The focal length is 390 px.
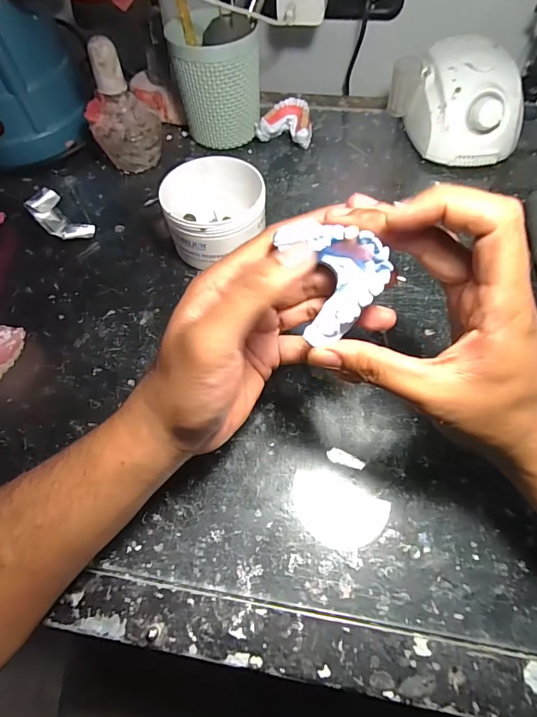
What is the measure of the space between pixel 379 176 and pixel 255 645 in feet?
1.498

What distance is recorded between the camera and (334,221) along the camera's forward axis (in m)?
0.192

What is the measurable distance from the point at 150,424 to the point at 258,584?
0.128m

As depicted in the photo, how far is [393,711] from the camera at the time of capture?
452 millimetres

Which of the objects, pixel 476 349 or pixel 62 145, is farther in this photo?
pixel 62 145

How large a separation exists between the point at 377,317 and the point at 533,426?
0.304ft

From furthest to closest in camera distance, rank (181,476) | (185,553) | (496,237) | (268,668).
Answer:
(181,476) > (185,553) > (268,668) > (496,237)

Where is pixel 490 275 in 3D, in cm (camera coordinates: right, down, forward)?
(9.5, -3.6, 16.5)

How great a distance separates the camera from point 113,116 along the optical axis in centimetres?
41.0

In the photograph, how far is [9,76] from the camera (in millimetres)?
395

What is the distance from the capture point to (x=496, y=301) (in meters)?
0.167

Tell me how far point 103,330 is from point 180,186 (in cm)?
15.4

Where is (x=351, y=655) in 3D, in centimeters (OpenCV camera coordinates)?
(4.8, 16.9, 22.4)

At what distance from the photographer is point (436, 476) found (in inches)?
10.64

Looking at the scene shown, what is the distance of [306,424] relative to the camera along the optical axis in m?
0.293

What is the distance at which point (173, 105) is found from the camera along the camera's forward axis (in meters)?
0.492

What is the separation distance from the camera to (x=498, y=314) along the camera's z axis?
16.8 centimetres

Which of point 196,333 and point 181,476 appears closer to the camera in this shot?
point 196,333

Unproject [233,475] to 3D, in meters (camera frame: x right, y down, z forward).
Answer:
(-0.024, 0.082, 0.276)

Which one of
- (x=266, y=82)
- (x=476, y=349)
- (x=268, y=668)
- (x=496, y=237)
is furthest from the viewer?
(x=266, y=82)

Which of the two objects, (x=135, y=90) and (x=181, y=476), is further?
(x=135, y=90)

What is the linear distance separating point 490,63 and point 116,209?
42.7 cm

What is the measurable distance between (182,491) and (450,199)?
0.237m
